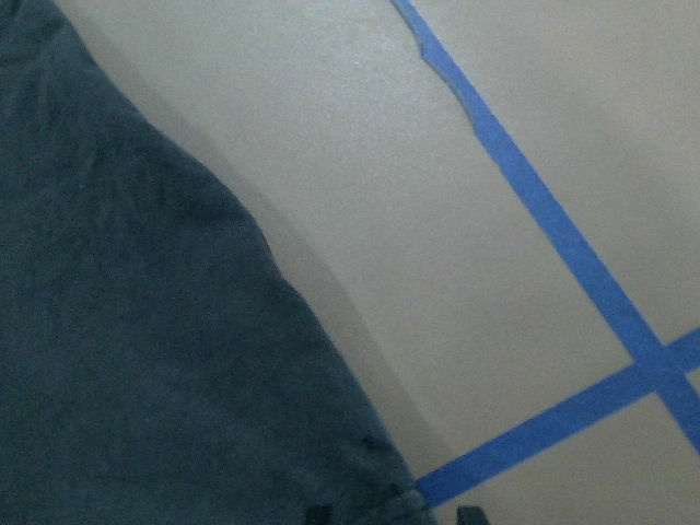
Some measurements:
Question: What is the direct line distance between the surface at (70, 370) and the surface at (651, 183)? Answer in mm. A rough figure will do.
Answer: Around 230 millimeters

Question: How far is the surface at (70, 370) from me, looking through this camera? Answer in mm. A rough figure will do.
Answer: Around 206 millimeters

Question: The surface at (455, 486) to the surface at (447, 396), how far? Answer in mm. A rough figure will do.
Answer: Around 28 millimeters

Question: What's the as-the-crow-flies distance from the surface at (330, 141) to the surface at (325, 350)? Answer in mm. A rough figure will do.
Answer: Around 85 millimeters

